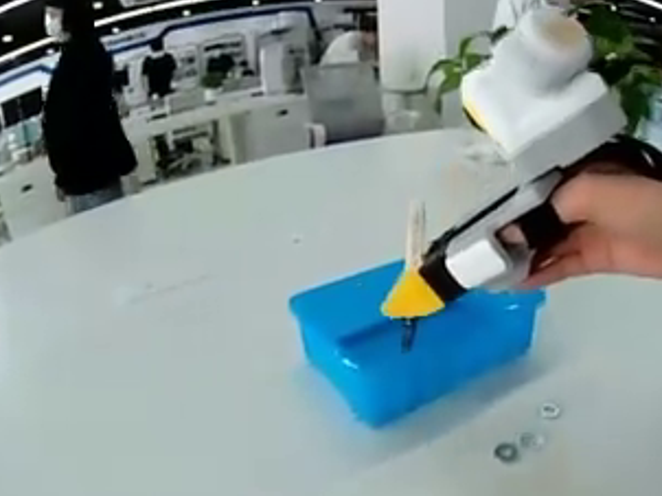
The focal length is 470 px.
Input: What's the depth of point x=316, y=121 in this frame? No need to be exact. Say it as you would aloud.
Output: two hundred fifty-one centimetres
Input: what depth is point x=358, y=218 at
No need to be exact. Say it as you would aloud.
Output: sixty-seven centimetres
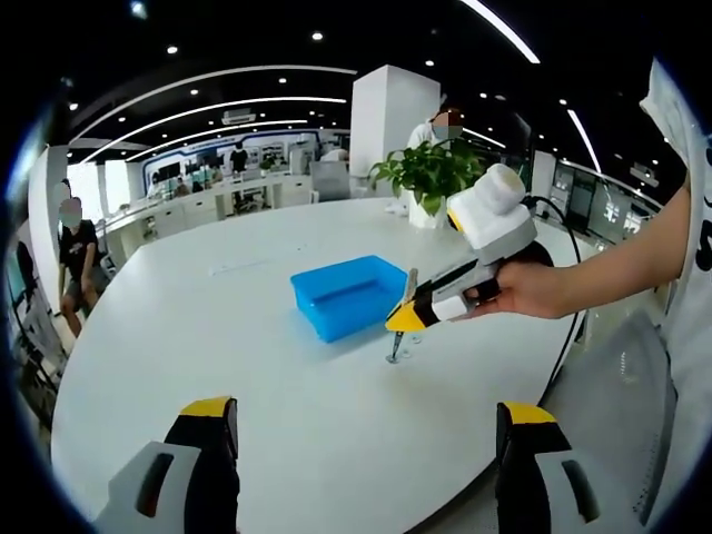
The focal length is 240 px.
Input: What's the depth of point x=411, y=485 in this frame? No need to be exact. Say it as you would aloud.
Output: sixteen centimetres
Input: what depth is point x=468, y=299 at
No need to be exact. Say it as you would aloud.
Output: twenty-one centimetres
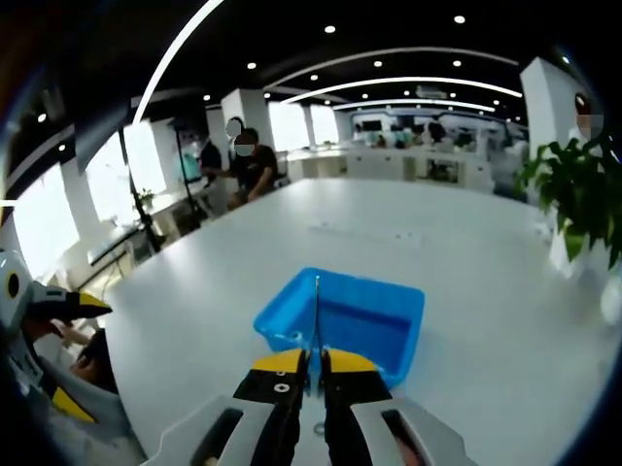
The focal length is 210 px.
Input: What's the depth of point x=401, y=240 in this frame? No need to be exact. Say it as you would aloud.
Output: forty-three centimetres
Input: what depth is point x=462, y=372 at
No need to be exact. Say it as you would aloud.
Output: sixteen centimetres
